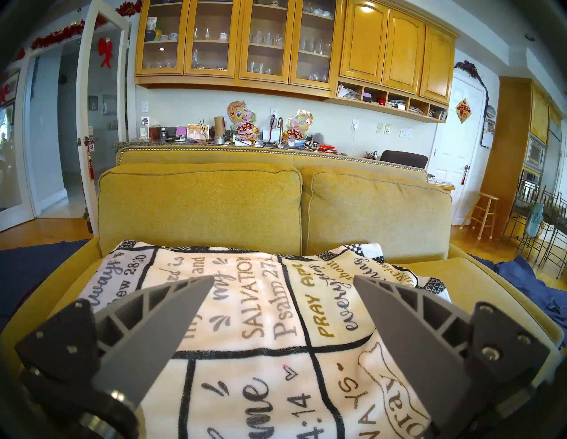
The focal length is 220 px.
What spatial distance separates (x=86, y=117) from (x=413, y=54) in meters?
2.871

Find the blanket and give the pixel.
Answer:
(260, 322)

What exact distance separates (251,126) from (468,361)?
227.2 centimetres

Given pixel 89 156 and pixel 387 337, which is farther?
pixel 89 156

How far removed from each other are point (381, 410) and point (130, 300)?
0.283 metres

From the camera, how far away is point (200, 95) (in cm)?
188.4

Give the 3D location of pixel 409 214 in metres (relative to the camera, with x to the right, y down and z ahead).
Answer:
(0.444, -0.019, 0.730)

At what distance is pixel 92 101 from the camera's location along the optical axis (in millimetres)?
1416

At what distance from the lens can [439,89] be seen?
1926 millimetres

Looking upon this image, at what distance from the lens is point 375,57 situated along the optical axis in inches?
68.62

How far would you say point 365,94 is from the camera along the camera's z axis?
1.903m

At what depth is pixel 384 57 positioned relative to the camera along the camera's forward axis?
5.726 ft

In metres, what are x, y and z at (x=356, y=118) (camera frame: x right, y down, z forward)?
(0.791, -1.095, 2.240)

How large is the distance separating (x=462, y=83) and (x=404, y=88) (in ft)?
3.966

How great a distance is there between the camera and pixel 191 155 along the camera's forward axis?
78.1cm

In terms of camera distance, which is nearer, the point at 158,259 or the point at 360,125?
the point at 158,259

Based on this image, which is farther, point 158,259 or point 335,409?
point 158,259

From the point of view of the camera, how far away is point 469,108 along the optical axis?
233.9 centimetres
